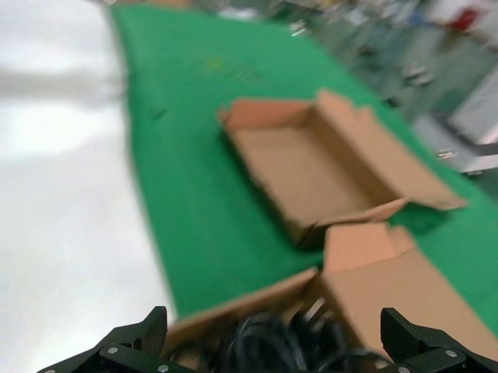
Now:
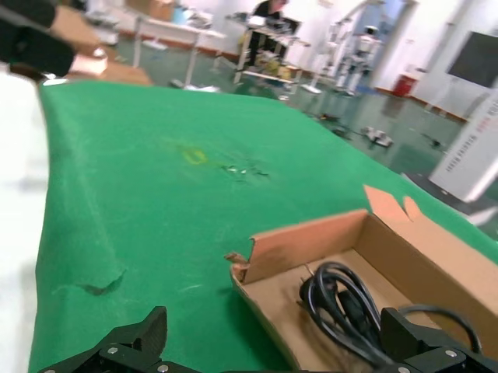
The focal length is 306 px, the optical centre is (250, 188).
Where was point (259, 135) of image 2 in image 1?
[265, 55]
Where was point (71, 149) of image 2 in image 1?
[138, 51]
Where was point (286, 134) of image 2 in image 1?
[289, 56]
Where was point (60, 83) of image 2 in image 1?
[122, 6]
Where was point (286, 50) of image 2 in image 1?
out of view
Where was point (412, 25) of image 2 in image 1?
out of view
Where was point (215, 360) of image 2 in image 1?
[208, 153]
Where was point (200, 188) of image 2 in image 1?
[214, 84]
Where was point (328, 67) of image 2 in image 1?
out of view
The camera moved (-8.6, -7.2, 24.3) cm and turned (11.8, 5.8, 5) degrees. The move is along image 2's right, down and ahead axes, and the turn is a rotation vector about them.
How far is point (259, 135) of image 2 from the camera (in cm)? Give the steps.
Same point in image 1: (265, 55)
Lens distortion: small
Without the rotation = (265, 55) rotated by (-11.8, -5.8, -5) degrees = (226, 125)
Parallax in x = 226 − 259 = -33 px
Pixels from centre = 226 − 250 = -24 px
Depth = (focal length × move right − pixels from centre × move ahead) ÷ parallax = (306 × (-8.6) − (-24) × 24.3) ÷ (-33) = (-2631.6 − (-583.2)) ÷ (-33) = -2048.4 ÷ (-33) = 62.1 cm
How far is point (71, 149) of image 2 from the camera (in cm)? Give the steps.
Same point in image 1: (138, 51)
Lens distortion: small
Without the rotation = (138, 51) rotated by (-11.8, -5.8, -5) degrees = (101, 128)
Parallax in x = 101 − 71 = 30 px
Pixels from centre = 101 − 250 = -149 px
Depth = (focal length × move right − pixels from centre × move ahead) ÷ parallax = (306 × (-8.6) − (-149) × 24.3) ÷ 30 = (-2631.6 − (-3620.7)) ÷ 30 = 989.1 ÷ 30 = 33.0 cm
